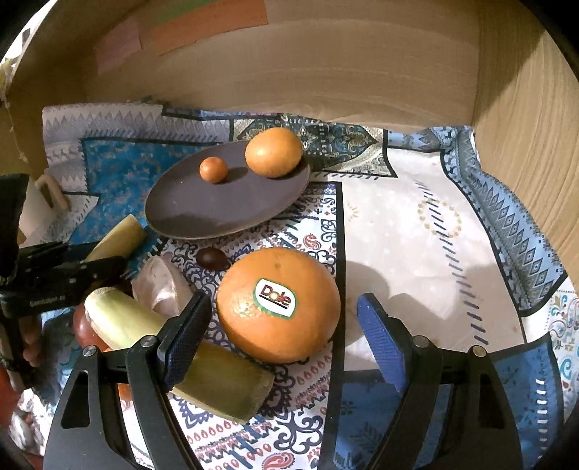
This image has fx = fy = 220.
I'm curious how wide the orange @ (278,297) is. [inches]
2.2 inches
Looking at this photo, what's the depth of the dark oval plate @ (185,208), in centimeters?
23.2 centimeters
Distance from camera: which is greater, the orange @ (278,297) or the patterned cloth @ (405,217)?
The patterned cloth
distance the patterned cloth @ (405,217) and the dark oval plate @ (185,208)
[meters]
0.230 meters
